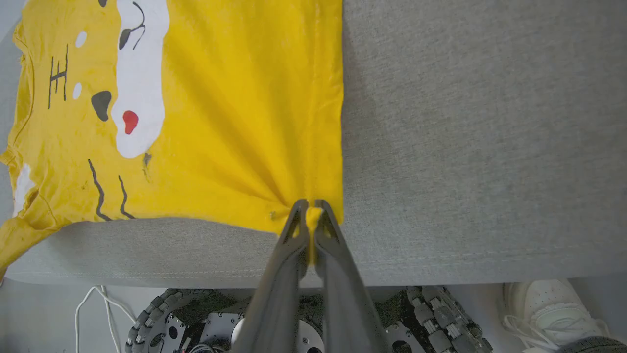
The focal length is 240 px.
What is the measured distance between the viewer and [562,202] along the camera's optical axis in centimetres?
11.8

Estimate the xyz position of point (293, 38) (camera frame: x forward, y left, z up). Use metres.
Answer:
(0.143, 0.011, 0.081)

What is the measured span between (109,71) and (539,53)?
1.003 feet

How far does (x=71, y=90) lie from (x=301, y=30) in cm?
25.2

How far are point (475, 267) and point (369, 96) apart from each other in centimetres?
12.0

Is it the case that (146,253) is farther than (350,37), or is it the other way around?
(146,253)

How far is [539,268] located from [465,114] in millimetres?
96

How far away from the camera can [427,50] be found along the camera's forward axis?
0.128 metres

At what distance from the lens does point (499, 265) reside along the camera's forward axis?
13.6 centimetres

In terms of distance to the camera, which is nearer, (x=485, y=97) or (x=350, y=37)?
(x=485, y=97)

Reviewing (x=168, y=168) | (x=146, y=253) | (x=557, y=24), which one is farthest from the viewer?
(x=146, y=253)

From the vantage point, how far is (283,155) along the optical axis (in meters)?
0.139

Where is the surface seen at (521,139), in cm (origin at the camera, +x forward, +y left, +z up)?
(11.8, -10.6, 1.8)

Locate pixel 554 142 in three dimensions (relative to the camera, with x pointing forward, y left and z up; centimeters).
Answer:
(11.4, -12.0, 1.6)

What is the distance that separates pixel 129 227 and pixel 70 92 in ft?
0.487

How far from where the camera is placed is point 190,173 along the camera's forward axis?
0.176 m

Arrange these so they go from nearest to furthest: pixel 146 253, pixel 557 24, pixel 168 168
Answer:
pixel 557 24, pixel 168 168, pixel 146 253

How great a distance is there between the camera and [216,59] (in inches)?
6.36

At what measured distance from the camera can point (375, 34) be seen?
0.138m

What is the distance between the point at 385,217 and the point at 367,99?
7.2cm

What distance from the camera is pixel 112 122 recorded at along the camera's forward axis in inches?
8.23

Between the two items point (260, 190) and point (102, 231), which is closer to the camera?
point (260, 190)

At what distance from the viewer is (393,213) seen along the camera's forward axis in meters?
0.147
